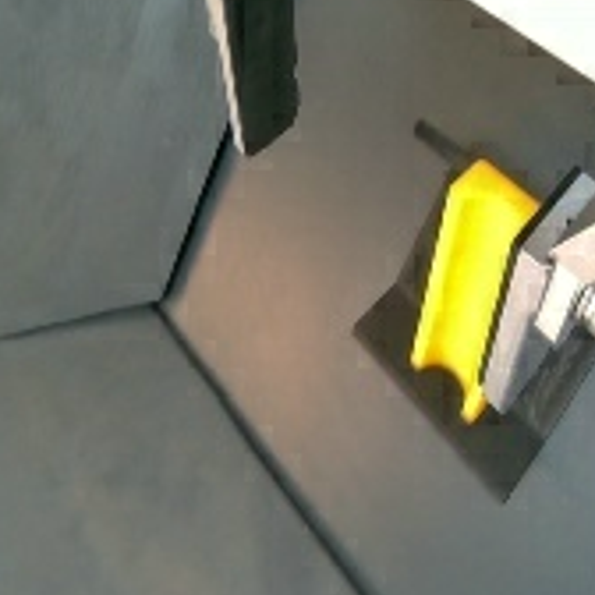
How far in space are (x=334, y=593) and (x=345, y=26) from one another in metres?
0.29

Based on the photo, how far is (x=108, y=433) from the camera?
44.4 cm

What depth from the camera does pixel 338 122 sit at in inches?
15.41

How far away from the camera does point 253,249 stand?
0.44 m

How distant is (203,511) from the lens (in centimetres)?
40.9

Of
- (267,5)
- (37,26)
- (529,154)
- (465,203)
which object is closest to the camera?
(267,5)

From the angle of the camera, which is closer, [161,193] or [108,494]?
[108,494]

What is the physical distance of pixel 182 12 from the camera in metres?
0.41

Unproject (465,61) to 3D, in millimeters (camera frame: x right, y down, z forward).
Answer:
(104, -109, 339)

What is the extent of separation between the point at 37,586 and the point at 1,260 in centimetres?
19.7

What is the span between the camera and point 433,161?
352mm

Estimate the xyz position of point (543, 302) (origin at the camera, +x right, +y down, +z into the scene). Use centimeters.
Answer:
(5.1, 0.1, 11.0)

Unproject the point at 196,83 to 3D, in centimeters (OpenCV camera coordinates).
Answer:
(-7.4, -11.9, 42.5)

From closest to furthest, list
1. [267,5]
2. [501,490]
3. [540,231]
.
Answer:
[540,231], [267,5], [501,490]

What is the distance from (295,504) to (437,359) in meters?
0.15

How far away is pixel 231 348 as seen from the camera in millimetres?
450

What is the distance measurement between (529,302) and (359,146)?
0.921ft

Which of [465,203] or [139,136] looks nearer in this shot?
[465,203]

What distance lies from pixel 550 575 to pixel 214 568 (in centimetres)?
22.5

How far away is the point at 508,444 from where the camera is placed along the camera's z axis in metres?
0.30

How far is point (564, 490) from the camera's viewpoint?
306mm

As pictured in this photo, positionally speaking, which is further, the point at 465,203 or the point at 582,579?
the point at 582,579

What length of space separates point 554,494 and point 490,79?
0.624 feet
